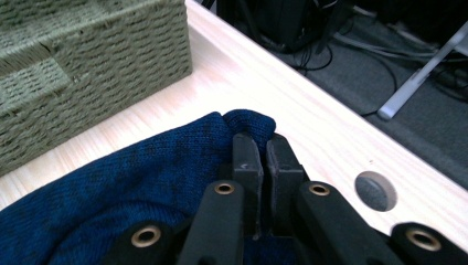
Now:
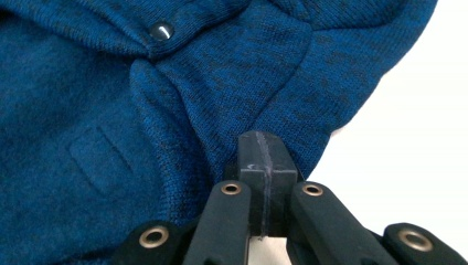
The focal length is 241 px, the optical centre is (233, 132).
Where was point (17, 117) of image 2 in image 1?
out of view
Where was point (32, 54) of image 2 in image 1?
out of view
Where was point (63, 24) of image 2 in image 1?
out of view
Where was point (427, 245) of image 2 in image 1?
on the gripper
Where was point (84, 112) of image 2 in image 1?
out of view
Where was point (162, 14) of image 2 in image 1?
out of view
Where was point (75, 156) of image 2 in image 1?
out of view
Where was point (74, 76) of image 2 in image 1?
out of view
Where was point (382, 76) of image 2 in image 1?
out of view
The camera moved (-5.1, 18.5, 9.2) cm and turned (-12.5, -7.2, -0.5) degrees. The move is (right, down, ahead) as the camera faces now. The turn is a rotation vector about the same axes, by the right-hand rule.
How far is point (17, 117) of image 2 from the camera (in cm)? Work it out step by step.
In image 1: out of view, so can't triangulate
Depth ≈ 10.6 cm
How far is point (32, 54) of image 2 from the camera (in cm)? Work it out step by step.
In image 1: out of view, so can't triangulate
Depth ≈ 12.6 cm
